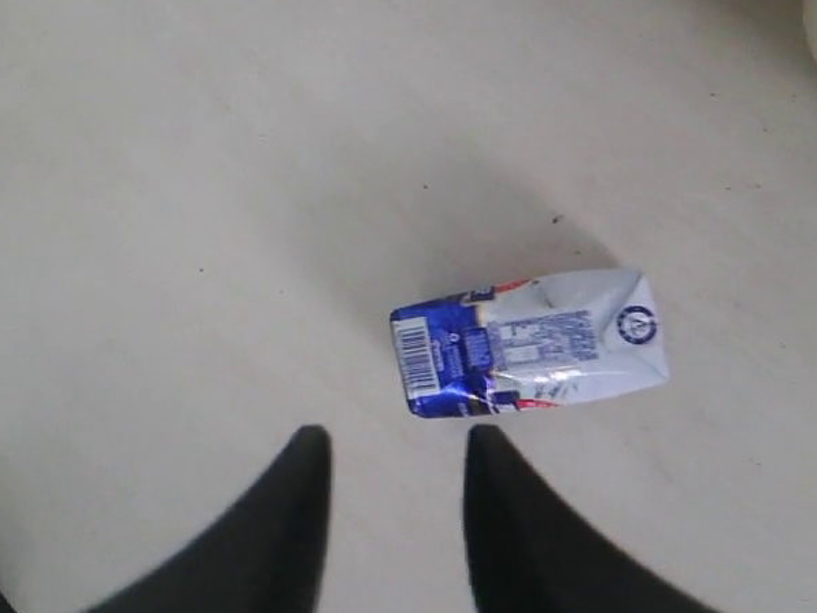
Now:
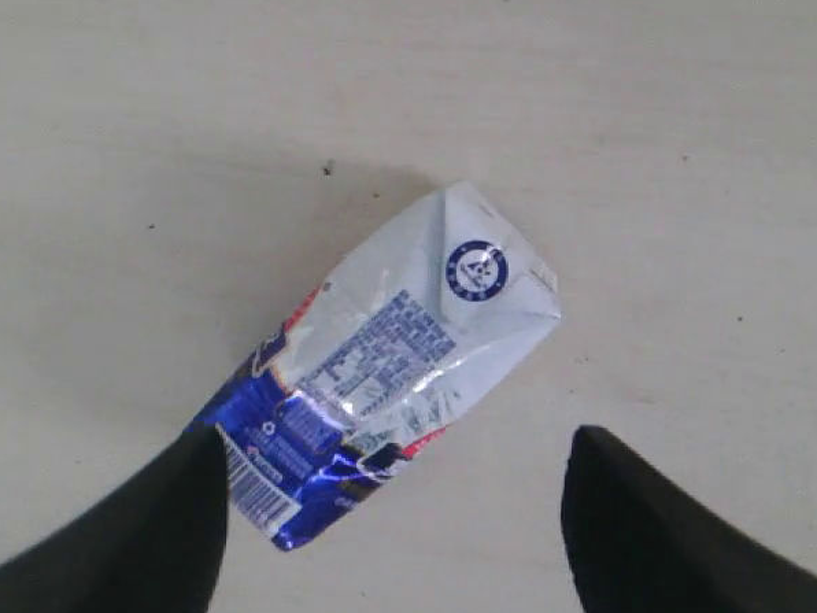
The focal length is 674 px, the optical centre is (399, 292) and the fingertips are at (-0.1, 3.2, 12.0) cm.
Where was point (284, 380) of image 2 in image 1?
[481, 317]
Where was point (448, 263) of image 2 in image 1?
[623, 311]
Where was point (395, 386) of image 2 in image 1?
[545, 359]
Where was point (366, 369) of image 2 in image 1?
[535, 339]
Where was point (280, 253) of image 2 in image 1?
[492, 249]
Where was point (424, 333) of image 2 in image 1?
[582, 341]
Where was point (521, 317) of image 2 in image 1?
[646, 366]
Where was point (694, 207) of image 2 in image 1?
[770, 379]
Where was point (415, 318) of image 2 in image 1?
[583, 329]
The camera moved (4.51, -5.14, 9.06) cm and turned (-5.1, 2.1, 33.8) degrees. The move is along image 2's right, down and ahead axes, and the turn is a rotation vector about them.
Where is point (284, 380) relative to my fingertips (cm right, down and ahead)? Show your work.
In image 1: (481, 317)
Lens distortion: small
With the camera's turn undone = (481, 317) rotated by (5.1, -2.1, -33.8) degrees = (441, 218)
Parallax in y = 218 - 380 = -162 px
Pixels from centre = 218 - 292 = -74 px
Depth = (focal length * move down - pixels from centre * move ahead) / parallax = (674 * (-5.14) - (-74) * 9.06) / (-162) = (-3464.36 - (-670.44)) / (-162) = -2793.92 / (-162) = 17.2 cm
Right of the camera = (x - centre x) * depth / focal length = (284 - 399) * 17.2 / 674 = -2.9 cm
Down from the camera = (y - centre y) * depth / focal length = (380 - 292) * 17.2 / 674 = 2.2 cm
Offset = (right, down, depth) - fingertips = (-2.9, 2.2, 17.2) - (-0.1, 3.2, 12.0) = (-2.8, -1.0, 5.2) cm
Between the fingers? no
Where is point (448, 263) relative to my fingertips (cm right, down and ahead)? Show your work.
In image 1: (623, 311)
Lens distortion: small
With the camera's turn undone = (623, 311) rotated by (5.1, -2.1, -33.8) degrees = (555, 134)
Parallax in y = 134 - 263 = -129 px
Pixels from centre = 134 - 292 = -158 px
Depth = (focal length * move down - pixels from centre * move ahead) / parallax = (674 * (-5.14) - (-158) * 9.06) / (-129) = (-3464.36 - (-1431.48)) / (-129) = -2032.88 / (-129) = 15.8 cm
Right of the camera = (x - centre x) * depth / focal length = (448 - 399) * 15.8 / 674 = 1.1 cm
Down from the camera = (y - centre y) * depth / focal length = (263 - 292) * 15.8 / 674 = -0.7 cm
Offset = (right, down, depth) - fingertips = (1.1, -0.7, 15.8) - (-0.1, 3.2, 12.0) = (1.2, -3.9, 3.8) cm
Between the fingers? no
